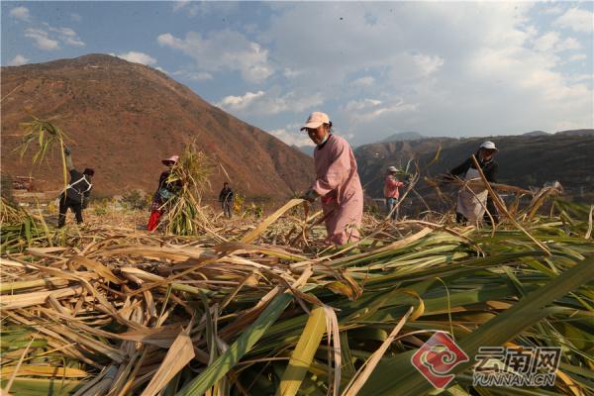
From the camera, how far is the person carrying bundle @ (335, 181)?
4.20 m
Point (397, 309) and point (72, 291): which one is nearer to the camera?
point (397, 309)
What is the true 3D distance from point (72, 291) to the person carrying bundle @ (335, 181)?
2.62 m
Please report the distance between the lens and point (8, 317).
2.15 m
